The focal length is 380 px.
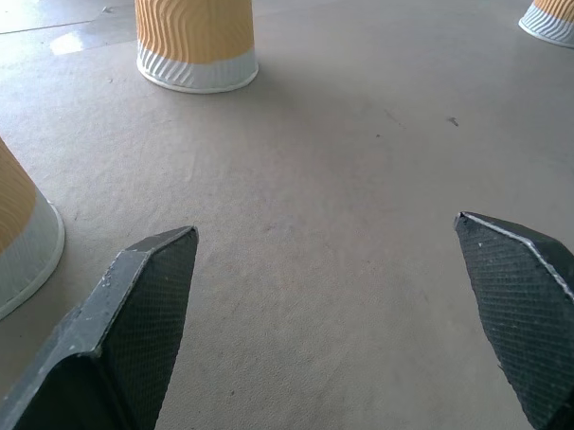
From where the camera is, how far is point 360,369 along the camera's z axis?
11.4cm

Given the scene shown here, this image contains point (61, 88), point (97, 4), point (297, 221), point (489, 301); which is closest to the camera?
point (489, 301)

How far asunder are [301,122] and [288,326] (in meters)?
0.11

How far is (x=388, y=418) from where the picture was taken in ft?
0.34

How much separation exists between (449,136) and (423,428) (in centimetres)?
14.8

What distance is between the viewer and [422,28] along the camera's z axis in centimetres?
29.4

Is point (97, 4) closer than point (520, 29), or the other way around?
point (97, 4)

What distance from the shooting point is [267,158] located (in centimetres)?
17.4

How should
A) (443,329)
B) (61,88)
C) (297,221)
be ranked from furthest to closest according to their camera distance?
1. (61,88)
2. (297,221)
3. (443,329)

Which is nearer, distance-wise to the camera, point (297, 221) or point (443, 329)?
point (443, 329)

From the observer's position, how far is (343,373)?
0.11m

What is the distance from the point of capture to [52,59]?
0.21 meters

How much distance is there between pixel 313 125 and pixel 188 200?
0.258 feet

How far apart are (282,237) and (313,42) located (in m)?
0.17

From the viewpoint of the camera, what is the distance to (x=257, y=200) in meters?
0.16

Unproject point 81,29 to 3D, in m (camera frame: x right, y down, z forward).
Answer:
(-0.129, -0.117, 0.236)

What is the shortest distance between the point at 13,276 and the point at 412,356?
0.414ft

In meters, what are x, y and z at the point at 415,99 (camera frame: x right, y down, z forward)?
(0.076, -0.069, 0.221)

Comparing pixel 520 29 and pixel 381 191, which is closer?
pixel 381 191

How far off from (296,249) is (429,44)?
8.60 inches

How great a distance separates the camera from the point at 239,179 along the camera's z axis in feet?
0.54

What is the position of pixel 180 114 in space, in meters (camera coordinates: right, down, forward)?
(-0.054, -0.051, 0.189)

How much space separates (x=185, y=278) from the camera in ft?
0.31
